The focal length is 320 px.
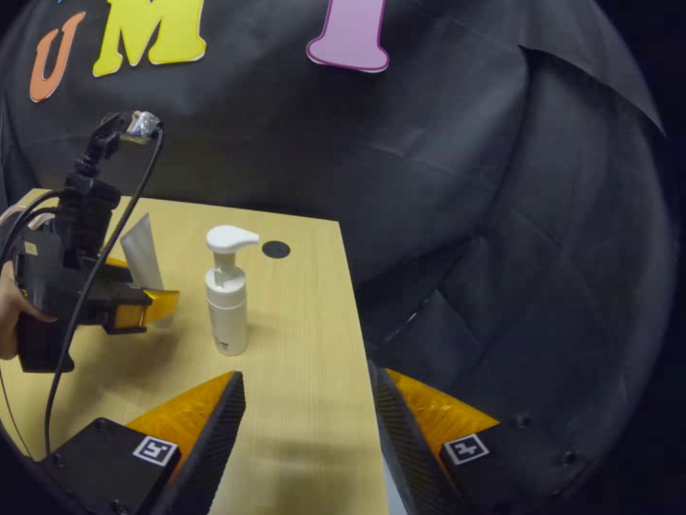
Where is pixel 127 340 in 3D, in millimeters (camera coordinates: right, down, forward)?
(-302, 141, 335)

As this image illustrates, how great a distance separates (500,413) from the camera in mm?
653

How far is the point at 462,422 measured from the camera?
94mm

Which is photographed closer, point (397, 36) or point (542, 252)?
point (397, 36)

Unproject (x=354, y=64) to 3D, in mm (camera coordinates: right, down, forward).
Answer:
(32, -404, 457)

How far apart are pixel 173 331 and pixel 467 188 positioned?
0.715 metres

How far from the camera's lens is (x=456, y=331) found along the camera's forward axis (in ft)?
2.767

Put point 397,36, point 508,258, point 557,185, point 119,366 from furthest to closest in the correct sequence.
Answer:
point 508,258, point 557,185, point 397,36, point 119,366

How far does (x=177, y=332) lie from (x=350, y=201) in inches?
18.93

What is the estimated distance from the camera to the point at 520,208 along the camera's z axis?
2.125 ft

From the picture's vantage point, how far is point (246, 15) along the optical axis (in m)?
0.367

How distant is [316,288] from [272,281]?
7.6 centimetres

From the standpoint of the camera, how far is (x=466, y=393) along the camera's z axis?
77.8 cm

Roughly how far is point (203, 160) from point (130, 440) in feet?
2.095

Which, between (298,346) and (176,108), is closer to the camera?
(298,346)

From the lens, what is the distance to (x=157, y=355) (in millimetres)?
334

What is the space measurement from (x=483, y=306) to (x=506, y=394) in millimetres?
295

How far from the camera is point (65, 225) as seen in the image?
0.562 ft

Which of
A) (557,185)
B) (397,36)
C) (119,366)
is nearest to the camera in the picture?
(119,366)

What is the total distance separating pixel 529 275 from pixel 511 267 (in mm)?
57

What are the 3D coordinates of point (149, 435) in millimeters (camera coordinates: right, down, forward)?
(-61, 69, 68)

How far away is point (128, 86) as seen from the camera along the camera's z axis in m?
0.430

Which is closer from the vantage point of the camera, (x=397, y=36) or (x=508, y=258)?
(x=397, y=36)
